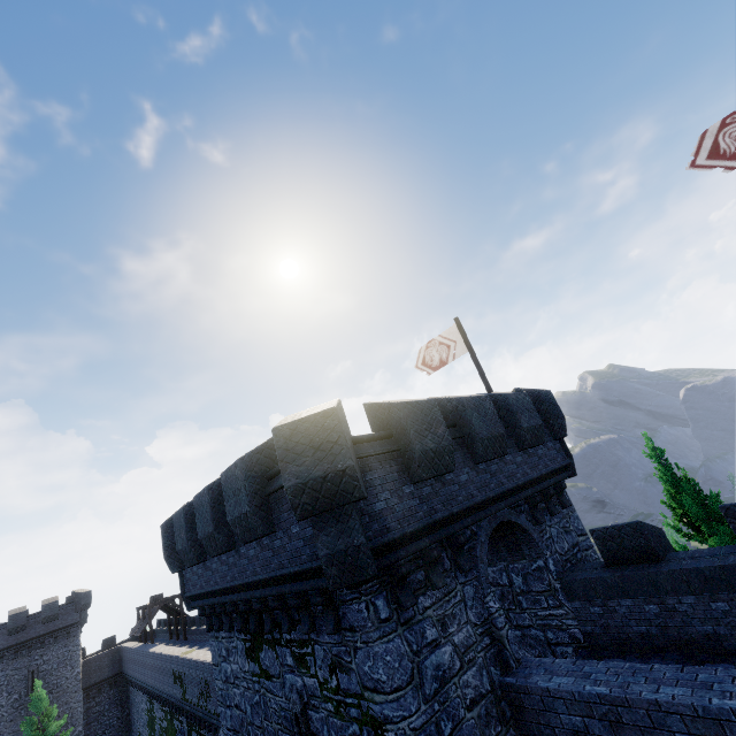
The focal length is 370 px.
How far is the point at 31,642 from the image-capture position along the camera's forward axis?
37.0 m

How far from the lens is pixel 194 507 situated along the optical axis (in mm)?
10906

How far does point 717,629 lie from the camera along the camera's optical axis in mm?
7902

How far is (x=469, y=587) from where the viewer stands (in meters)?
8.47

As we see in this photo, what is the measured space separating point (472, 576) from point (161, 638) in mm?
52640

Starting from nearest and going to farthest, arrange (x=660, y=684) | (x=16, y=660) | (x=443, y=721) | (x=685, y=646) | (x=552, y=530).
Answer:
(x=660, y=684) < (x=443, y=721) < (x=685, y=646) < (x=552, y=530) < (x=16, y=660)

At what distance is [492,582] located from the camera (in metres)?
11.8

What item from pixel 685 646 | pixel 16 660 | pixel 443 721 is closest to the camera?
pixel 443 721

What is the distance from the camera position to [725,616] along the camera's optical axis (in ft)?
25.6

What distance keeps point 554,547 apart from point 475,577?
3.99 meters

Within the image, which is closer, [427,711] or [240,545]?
[427,711]

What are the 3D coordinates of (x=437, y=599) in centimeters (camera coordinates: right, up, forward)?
(147, -491, 779)

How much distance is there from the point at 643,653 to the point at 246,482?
1028 cm

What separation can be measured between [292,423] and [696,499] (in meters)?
15.1

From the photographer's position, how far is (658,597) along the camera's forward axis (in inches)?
340

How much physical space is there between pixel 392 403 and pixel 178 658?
28.0 m

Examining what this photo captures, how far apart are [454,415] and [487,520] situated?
9.40 ft

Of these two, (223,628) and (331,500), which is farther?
(223,628)

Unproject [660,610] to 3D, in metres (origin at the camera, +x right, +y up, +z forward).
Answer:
(6.85, -5.67, 8.62)

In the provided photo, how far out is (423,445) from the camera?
8.30 m

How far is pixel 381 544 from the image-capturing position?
6984 mm

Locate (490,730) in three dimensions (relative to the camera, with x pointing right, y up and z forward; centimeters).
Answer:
(236, -700, 710)
